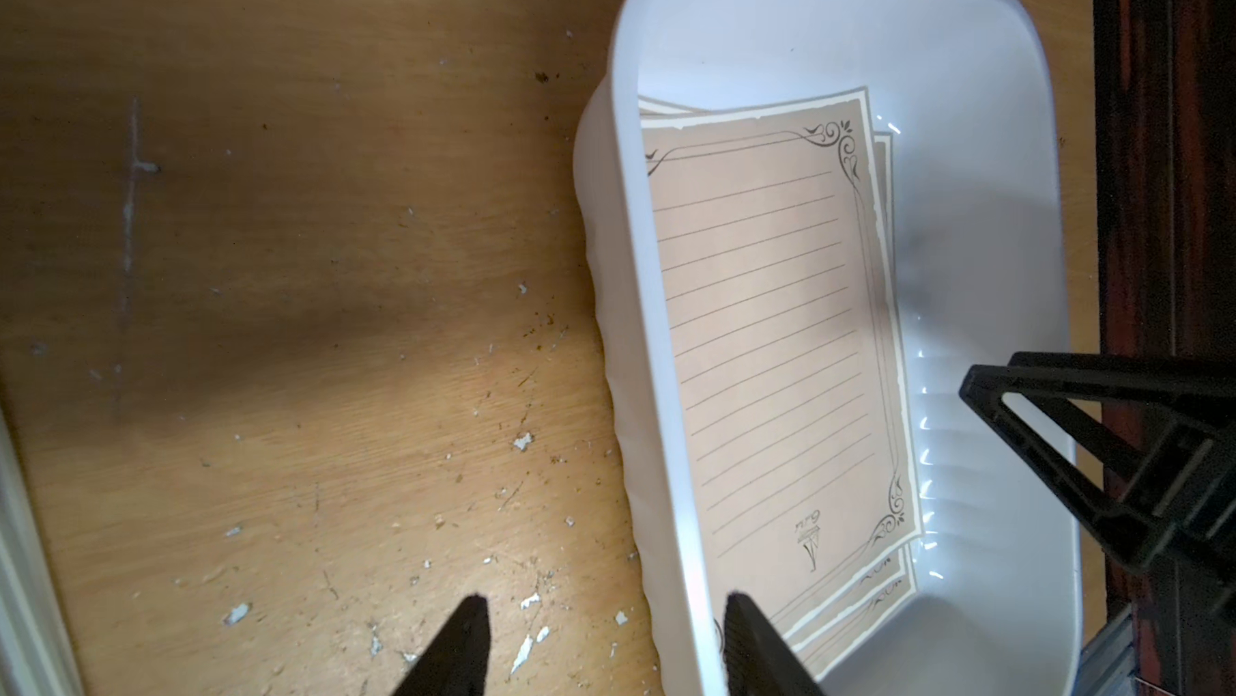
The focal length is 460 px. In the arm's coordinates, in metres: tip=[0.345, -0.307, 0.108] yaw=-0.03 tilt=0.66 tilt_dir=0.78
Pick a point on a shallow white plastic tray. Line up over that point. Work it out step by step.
Shallow white plastic tray: pixel (751, 22)
Where the gripper would land: (485, 495)
Gap right in the picture ≈ 0.083 m
Gap up in the picture ≈ 0.163 m
Picture right, in the arm's axes = (cos(yaw), sin(yaw)) = (cos(-0.03), sin(-0.03)) = (1.000, -0.030)
Picture up, in the arm's axes = (-sin(yaw), cos(yaw)) = (0.030, 1.000)
Move = gap right · picture right + gap up · picture up = 0.083 · (1.000, -0.030) + 0.163 · (0.030, 1.000) = (0.088, 0.161) m
Goal = tip + move = (0.345, -0.307) + (0.088, 0.161) = (0.433, -0.146) m
Distance to move = √(0.088² + 0.161²) = 0.183 m
Already lined up (within 0.02 m)? 0.183 ≥ 0.02, so no
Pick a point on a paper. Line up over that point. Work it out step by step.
Paper: pixel (765, 190)
Where the gripper would land: (485, 495)
Gap right in the picture ≈ 0.134 m
Gap up in the picture ≈ 0.125 m
Picture right, in the arm's axes = (cos(yaw), sin(yaw)) = (cos(-0.03), sin(-0.03)) = (1.000, -0.030)
Picture up, in the arm's axes = (-sin(yaw), cos(yaw)) = (0.030, 1.000)
Move = gap right · picture right + gap up · picture up = 0.134 · (1.000, -0.030) + 0.125 · (0.030, 1.000) = (0.138, 0.121) m
Goal = tip + move = (0.345, -0.307) + (0.138, 0.121) = (0.483, -0.186) m
Distance to move = √(0.138² + 0.121²) = 0.184 m
Already lined up (within 0.02 m)? 0.184 ≥ 0.02, so no
